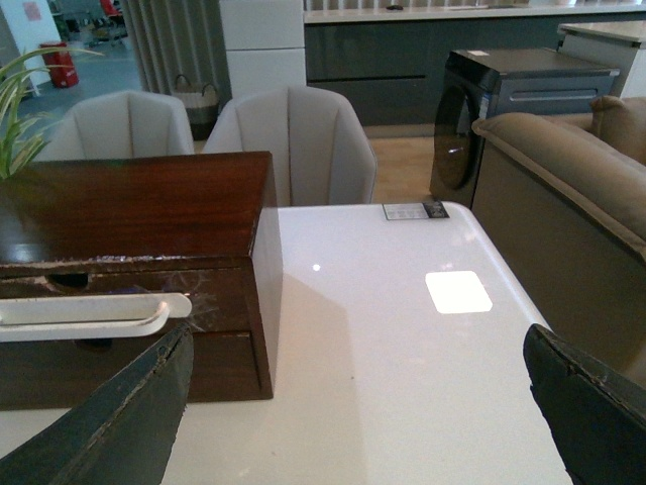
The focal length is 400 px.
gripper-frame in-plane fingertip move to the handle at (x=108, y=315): Left 21.0 cm; down 17.3 cm
